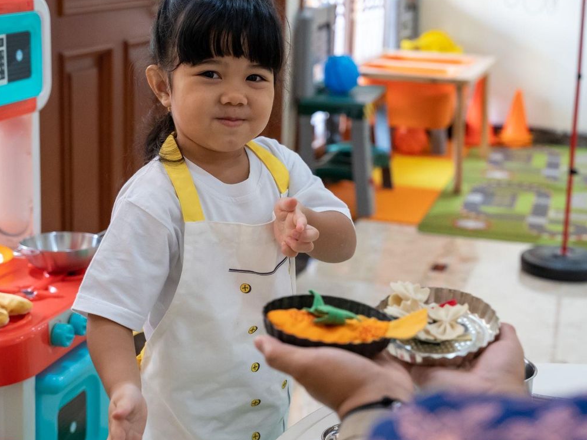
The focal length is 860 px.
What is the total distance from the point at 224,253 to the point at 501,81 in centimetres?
541

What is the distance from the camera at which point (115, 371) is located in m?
1.06

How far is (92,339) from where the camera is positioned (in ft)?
3.57

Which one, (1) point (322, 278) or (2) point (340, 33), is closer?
(1) point (322, 278)

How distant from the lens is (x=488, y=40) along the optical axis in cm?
621

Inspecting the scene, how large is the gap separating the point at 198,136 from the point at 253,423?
0.41 m

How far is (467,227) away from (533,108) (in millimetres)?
2363

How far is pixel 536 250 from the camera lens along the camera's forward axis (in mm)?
3701

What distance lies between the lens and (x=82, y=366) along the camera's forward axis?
1521 millimetres

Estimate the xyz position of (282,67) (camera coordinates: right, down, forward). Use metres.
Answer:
(-0.02, -0.22, 1.26)

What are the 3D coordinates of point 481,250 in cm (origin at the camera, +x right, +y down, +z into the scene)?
(85, 14, 386)

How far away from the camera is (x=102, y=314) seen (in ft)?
3.53

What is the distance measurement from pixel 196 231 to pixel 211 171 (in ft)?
0.37

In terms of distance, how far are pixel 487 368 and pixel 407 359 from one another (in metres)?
0.08

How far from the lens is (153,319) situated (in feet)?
3.96

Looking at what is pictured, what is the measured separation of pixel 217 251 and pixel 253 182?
14 centimetres

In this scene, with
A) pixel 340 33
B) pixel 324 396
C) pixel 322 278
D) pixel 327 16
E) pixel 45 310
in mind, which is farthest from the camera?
pixel 340 33

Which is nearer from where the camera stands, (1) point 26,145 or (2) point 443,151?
(1) point 26,145

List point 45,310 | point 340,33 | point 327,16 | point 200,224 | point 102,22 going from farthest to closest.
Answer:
point 340,33, point 327,16, point 102,22, point 45,310, point 200,224

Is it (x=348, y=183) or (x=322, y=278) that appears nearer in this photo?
(x=322, y=278)

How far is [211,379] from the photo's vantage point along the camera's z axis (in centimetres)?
119

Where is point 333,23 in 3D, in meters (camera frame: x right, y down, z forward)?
(0.21, -1.02, 4.44)

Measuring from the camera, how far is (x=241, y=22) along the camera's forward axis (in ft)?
3.78
